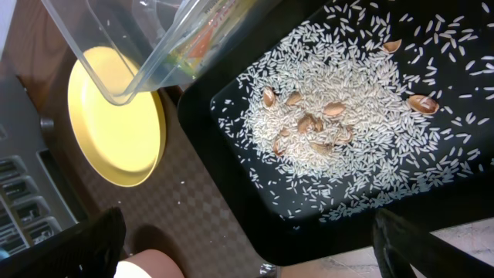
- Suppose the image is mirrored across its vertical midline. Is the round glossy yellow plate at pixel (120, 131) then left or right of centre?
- right
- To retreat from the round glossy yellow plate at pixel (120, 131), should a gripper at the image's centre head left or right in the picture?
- right
